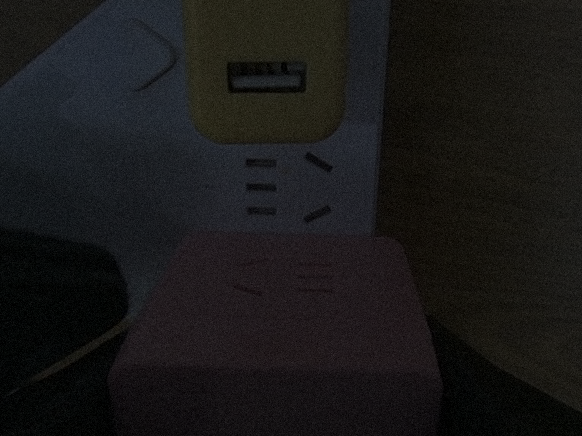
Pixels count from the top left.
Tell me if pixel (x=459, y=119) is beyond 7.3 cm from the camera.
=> yes
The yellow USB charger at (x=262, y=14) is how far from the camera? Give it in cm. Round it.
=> approx. 9 cm
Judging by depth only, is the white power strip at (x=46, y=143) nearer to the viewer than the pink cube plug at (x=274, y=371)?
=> no
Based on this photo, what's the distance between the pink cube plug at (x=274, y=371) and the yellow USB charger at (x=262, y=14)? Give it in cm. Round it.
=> approx. 6 cm
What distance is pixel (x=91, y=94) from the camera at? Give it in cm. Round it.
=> approx. 15 cm
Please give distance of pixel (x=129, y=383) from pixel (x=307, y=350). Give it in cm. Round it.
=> approx. 3 cm
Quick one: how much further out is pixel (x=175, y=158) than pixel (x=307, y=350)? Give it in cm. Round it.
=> approx. 5 cm
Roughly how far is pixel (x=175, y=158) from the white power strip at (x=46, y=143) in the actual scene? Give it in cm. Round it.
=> approx. 3 cm
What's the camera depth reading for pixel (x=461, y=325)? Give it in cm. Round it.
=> approx. 19 cm
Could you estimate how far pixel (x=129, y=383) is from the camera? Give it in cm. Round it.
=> approx. 10 cm
